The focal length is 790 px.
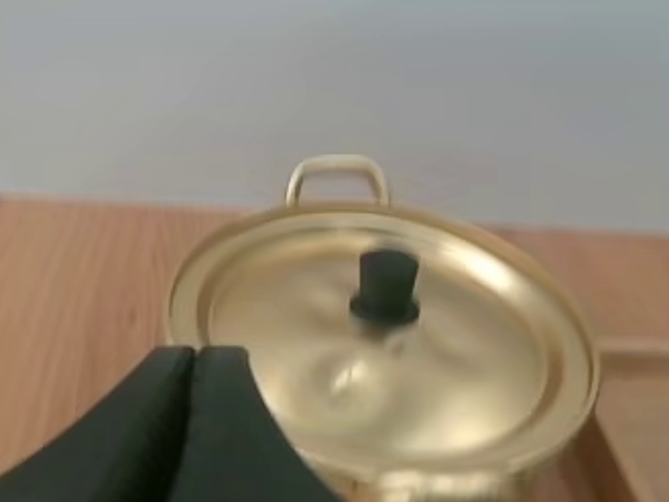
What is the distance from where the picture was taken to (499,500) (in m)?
0.236

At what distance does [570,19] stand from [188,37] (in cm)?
22.6

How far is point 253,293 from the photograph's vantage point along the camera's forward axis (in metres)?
0.327

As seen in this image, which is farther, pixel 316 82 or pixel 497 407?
pixel 316 82

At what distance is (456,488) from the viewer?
23.2cm

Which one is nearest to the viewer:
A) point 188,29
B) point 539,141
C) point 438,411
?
point 438,411

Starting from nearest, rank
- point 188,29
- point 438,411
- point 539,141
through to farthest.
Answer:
point 438,411, point 188,29, point 539,141

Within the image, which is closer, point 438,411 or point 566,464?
point 438,411

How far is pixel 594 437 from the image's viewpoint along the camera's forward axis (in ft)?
1.184

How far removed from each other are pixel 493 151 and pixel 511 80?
4.9cm

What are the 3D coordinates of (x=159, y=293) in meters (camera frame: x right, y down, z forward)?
(-0.097, 0.023, 0.435)

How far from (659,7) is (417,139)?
0.162m

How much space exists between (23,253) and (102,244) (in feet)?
0.150

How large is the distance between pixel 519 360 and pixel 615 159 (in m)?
0.259

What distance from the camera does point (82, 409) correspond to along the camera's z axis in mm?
357

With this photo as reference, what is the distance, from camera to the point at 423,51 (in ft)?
1.545

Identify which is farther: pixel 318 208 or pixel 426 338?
pixel 318 208

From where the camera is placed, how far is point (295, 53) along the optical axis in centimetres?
46.5

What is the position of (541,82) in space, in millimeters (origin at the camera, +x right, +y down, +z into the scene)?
(127, -105, 489)

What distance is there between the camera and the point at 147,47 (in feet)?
1.490

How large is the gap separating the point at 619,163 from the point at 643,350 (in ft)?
0.540

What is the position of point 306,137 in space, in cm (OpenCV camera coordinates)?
(-1.8, -7.2, 49.6)

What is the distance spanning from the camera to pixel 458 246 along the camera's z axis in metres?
0.374
